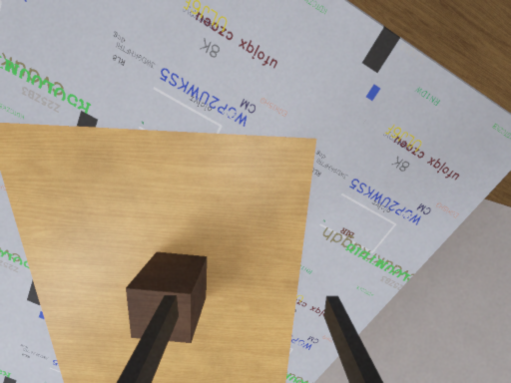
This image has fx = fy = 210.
**How far are you from the cube? Measure from the fingertips. Answer in metres. Roughly is fine. Digits only.**
0.07

**How far does the point at <180, 322> sit to either side of the jaws? Answer in metres. Roughly is fine. Digits only. Count right as positive.**
-0.05

**What planar move lines the claw up with the point at <22, 91>, no forward motion? Answer in metres. Roughly is fine. Digits only. Count right and up as positive.**
-0.17, 0.13

**What's the straight-line gap from fingertip to the point at <199, 149>? Answer in metres. Roughly is fine. Digits only.**
0.12

**how far ahead of the gripper tips is the point at <180, 322> along its axis
Answer in metres. Roughly is fine. Digits only.**
0.02

